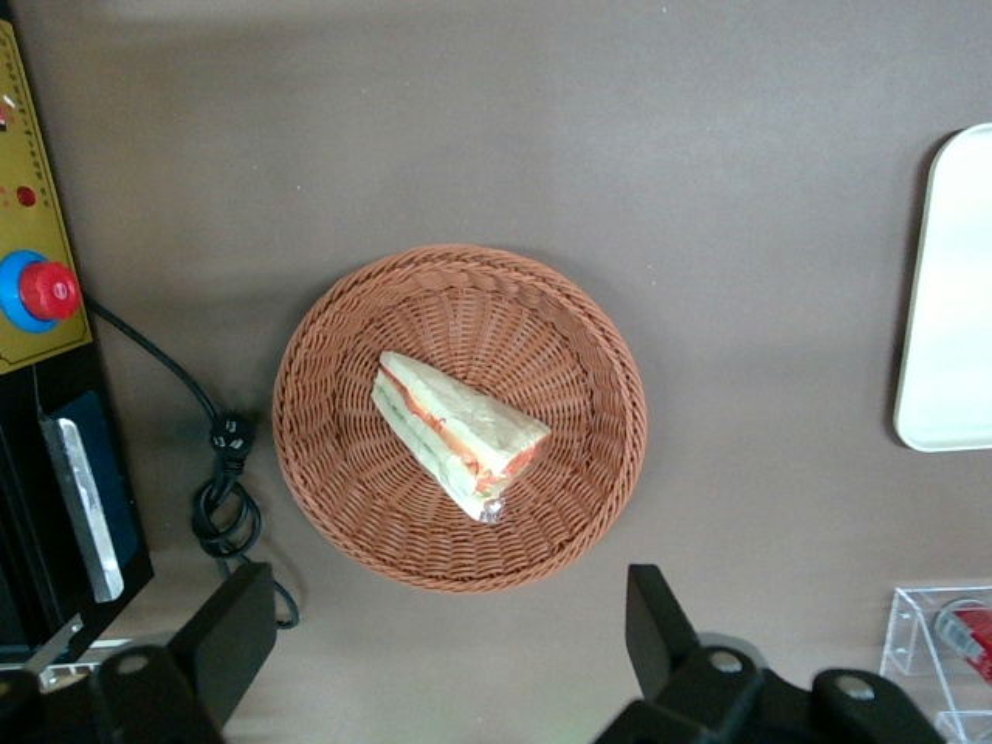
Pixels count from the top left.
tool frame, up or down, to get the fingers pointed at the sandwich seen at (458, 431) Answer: down
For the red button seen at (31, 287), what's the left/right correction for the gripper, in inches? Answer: 12.3 left
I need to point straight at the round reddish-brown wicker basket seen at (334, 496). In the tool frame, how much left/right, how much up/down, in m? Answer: 0.129 left, 0.106 down
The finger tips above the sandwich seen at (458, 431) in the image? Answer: no
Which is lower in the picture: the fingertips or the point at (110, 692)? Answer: the point at (110, 692)
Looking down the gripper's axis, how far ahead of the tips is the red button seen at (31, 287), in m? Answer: 0.269
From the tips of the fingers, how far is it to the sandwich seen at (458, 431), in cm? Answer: 26.7
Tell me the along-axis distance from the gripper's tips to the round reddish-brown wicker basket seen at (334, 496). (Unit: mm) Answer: 341
